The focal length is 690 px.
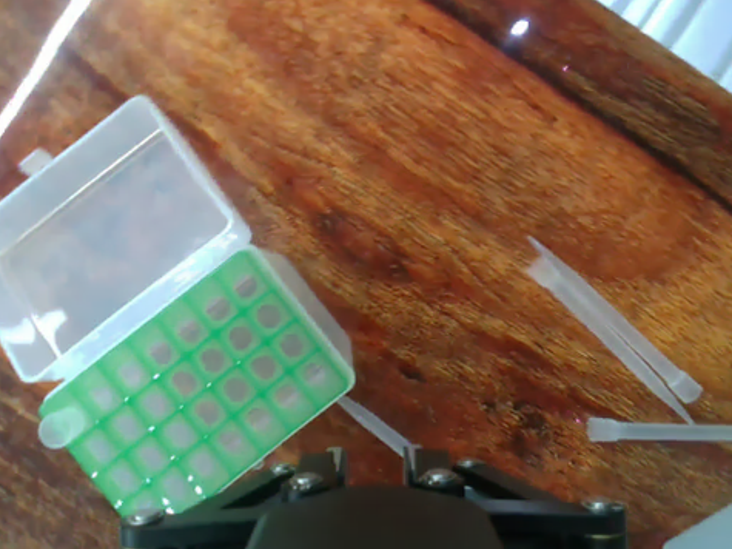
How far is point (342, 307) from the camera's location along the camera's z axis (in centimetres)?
46.3

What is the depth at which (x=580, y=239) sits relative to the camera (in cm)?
45.9

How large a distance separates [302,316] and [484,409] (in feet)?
0.612

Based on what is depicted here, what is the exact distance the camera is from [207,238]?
0.460 metres

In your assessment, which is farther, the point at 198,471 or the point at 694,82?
the point at 694,82

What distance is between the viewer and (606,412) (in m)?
0.464

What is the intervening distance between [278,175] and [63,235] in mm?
145

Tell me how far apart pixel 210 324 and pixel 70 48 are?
24.5 cm

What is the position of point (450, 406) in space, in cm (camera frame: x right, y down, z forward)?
(5.7, 8.8, 46.4)

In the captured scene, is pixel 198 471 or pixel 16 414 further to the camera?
pixel 16 414

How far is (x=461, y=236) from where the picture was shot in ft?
1.510

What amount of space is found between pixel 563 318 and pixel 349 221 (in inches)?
6.18

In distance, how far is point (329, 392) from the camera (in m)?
0.330

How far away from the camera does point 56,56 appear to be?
18.05 inches

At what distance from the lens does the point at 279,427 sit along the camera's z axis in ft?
1.081

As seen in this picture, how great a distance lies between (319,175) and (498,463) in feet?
0.741

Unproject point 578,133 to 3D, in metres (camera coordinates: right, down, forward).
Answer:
(0.141, -0.093, 0.457)

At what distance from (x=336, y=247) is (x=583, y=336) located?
0.575ft

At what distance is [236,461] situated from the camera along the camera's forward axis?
330 millimetres

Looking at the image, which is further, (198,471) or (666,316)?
(666,316)

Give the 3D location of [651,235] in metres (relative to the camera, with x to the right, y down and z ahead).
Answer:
(0.189, -0.026, 0.459)
